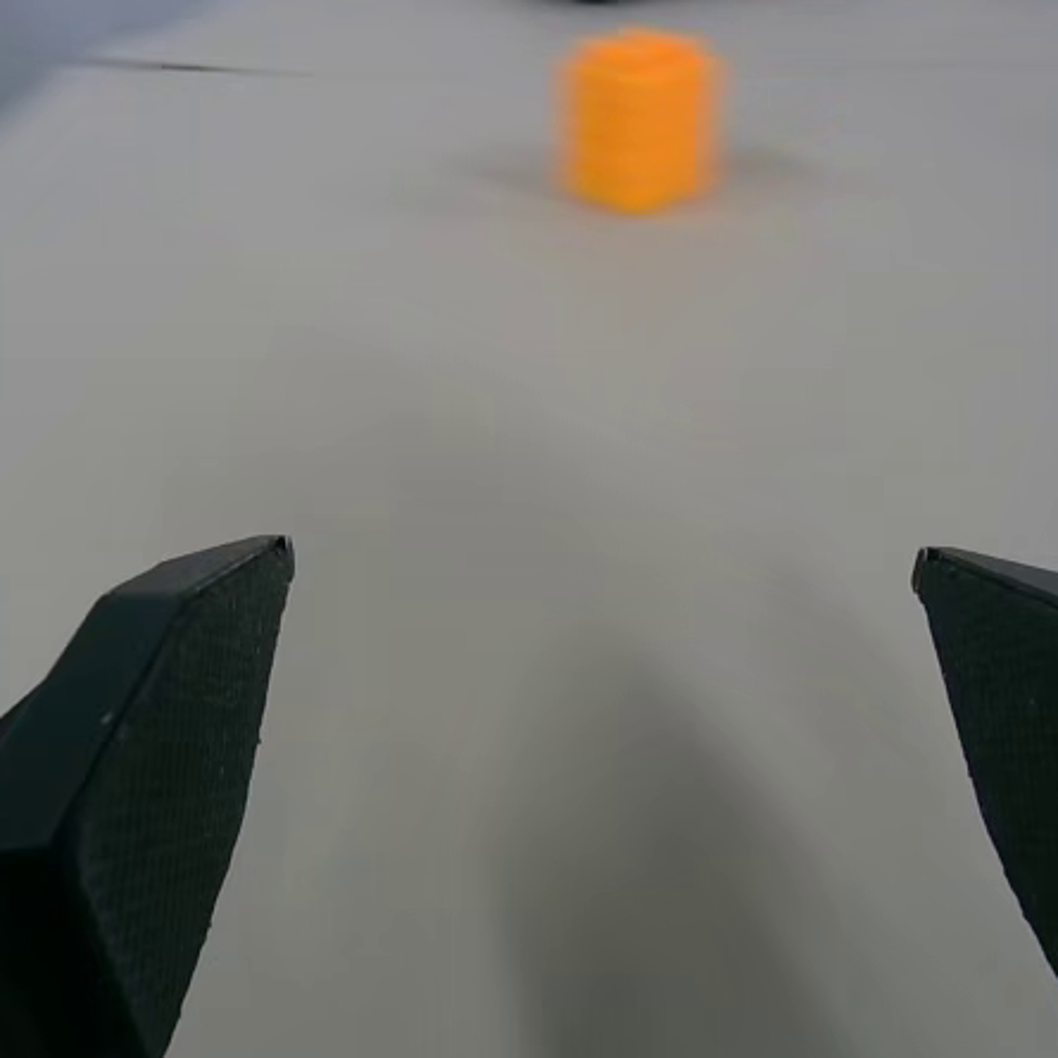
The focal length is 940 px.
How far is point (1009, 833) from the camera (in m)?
0.081
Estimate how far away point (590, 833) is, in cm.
12.0
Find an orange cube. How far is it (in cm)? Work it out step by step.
Location: (638, 115)
Edges: (639, 29), (639, 212)
Span in pixels = 212 - 29 = 183 px
True span ≈ 5.1 cm
Depth = focal length · true span / span in pixels = 940 · 5.1 / 183 = 26.2 cm
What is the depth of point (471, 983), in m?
0.105
